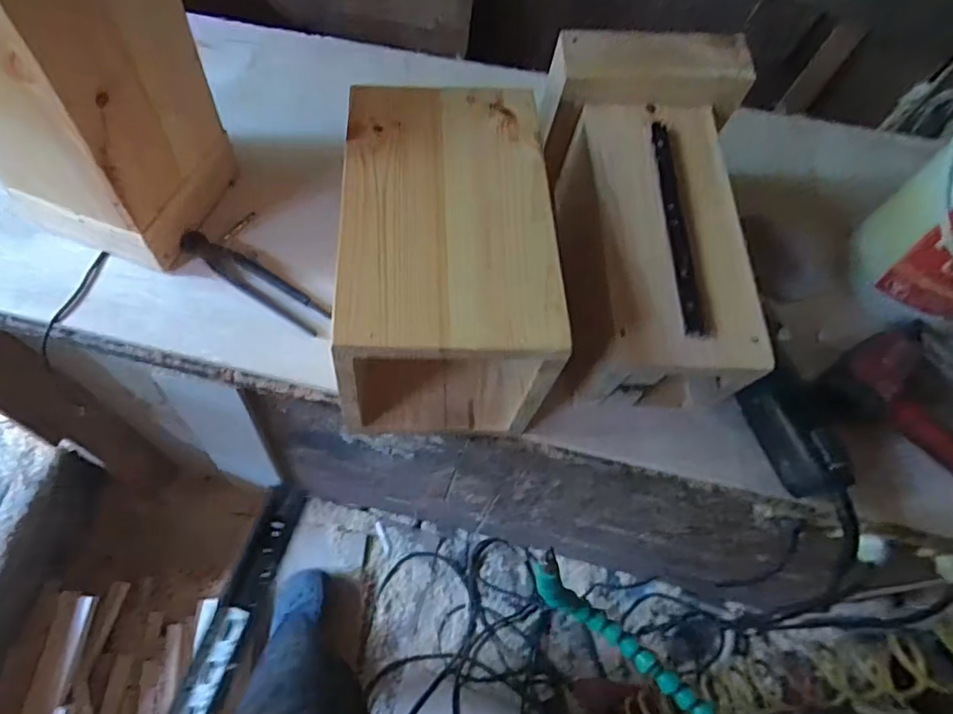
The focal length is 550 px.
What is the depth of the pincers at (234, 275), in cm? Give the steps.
Edge pixels: (180, 242), (318, 333)
Real span ≈ 20.8 cm
Span in pixels = √((318 − 180)² + (333 − 242)²) = 165 px
Distance = focal length × real span / span in pixels = 550 × 20.8 / 165 = 69.3 cm
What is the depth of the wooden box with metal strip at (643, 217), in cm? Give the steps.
Edge pixels: (648, 32), (667, 406)
Real span ≈ 41.1 cm
Span in pixels = √((667 − 648)² + (406 − 32)²) = 374 px
Distance = focal length × real span / span in pixels = 550 × 41.1 / 374 = 60.4 cm
